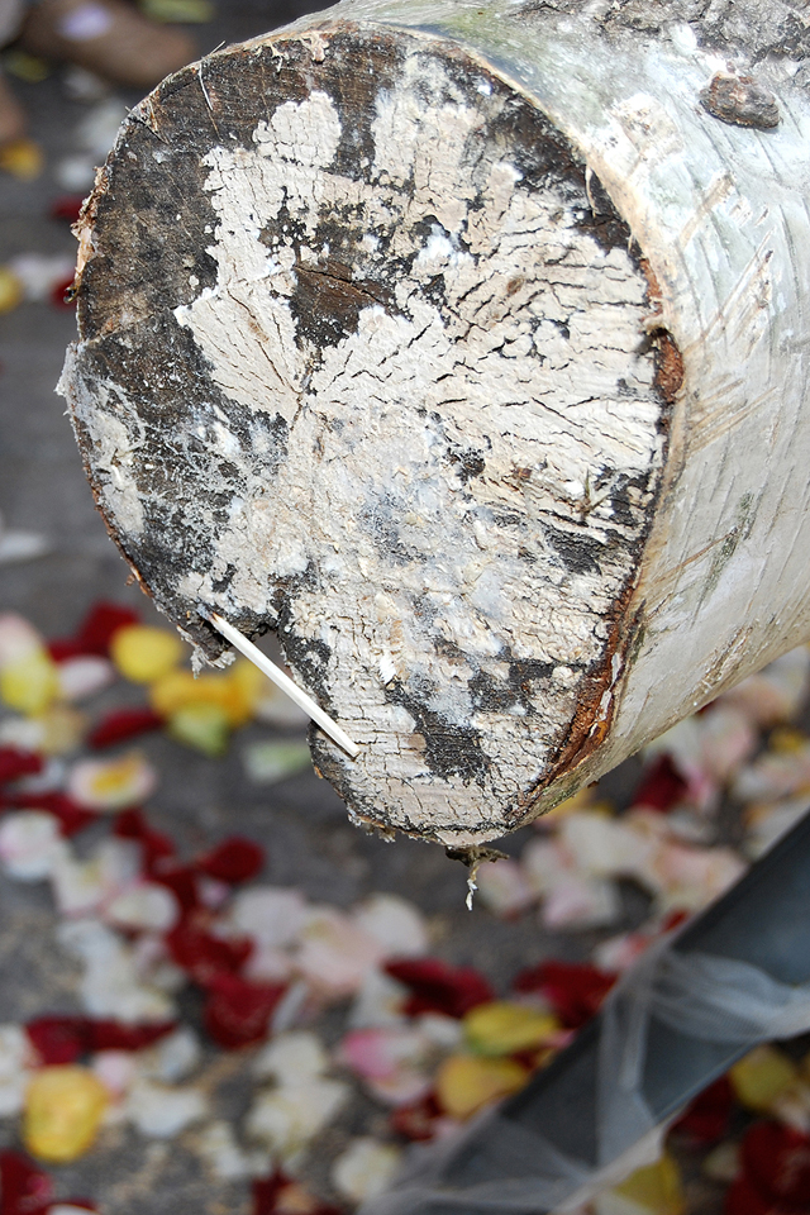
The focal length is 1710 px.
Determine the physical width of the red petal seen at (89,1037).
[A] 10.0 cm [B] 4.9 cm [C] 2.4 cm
[B]
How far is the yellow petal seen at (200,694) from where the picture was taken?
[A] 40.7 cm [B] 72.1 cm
[B]
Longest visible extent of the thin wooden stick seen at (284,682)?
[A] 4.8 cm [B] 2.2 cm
[A]
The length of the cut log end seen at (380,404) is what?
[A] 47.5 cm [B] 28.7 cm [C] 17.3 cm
[C]
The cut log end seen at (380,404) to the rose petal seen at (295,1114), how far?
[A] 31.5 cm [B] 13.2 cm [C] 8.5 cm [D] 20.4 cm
[A]
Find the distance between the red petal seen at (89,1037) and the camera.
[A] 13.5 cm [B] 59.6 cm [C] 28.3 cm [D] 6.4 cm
[B]
